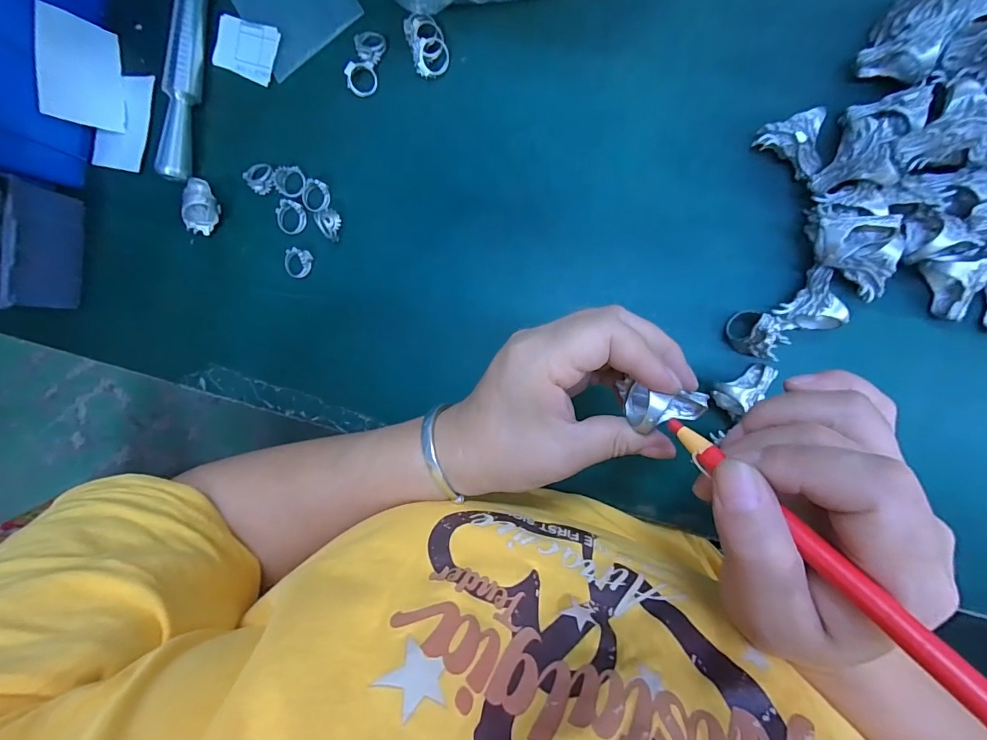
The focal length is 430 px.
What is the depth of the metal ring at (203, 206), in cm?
32.0
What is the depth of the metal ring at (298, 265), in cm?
31.7
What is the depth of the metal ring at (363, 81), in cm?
29.9
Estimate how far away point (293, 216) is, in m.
0.312
